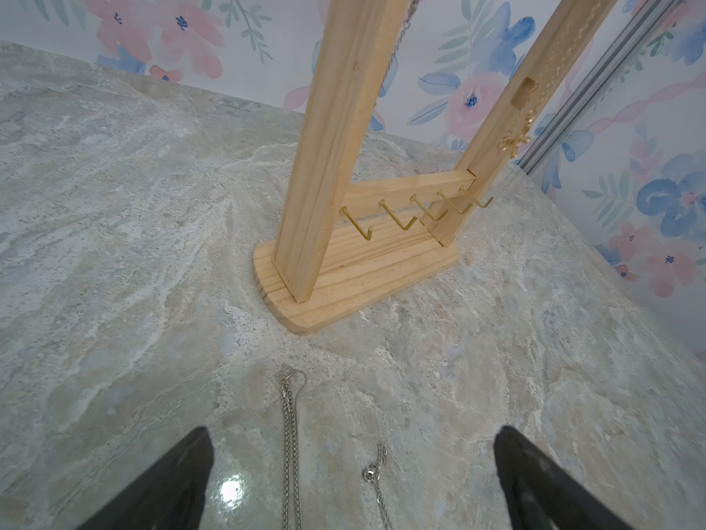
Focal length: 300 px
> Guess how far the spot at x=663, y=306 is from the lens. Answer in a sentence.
The spot at x=663, y=306 appears at a camera distance of 20.5 in.
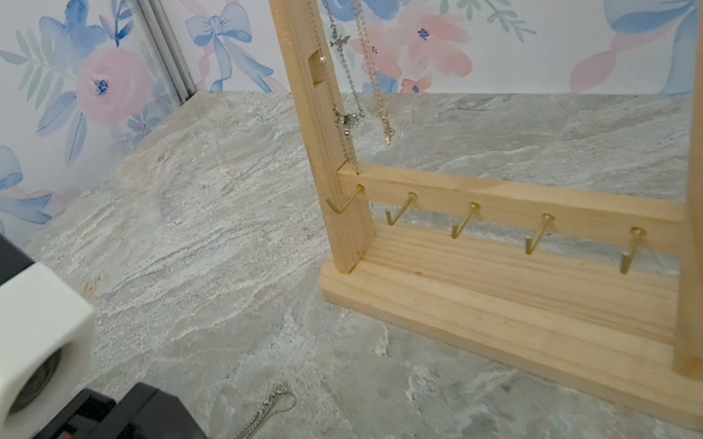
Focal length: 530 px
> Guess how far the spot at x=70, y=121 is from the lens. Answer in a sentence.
The spot at x=70, y=121 appears at a camera distance of 29.5 in.
